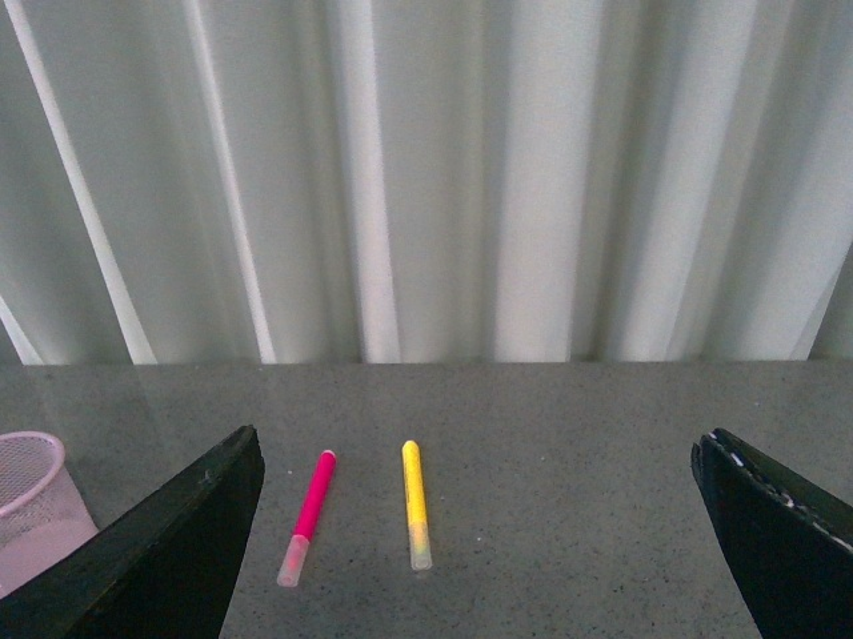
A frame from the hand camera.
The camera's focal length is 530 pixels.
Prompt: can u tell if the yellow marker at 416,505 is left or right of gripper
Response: Left.

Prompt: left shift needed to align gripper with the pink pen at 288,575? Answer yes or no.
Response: Yes.

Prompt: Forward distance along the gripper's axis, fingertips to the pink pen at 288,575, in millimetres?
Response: 173 millimetres.

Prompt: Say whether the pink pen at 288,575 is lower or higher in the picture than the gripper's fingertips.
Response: Lower.

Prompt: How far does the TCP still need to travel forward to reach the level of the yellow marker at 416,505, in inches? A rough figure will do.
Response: 9 inches.

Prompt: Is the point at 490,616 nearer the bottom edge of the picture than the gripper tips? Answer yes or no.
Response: Yes.

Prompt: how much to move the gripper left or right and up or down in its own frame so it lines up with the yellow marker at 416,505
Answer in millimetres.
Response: 18 millimetres left, 284 millimetres down.

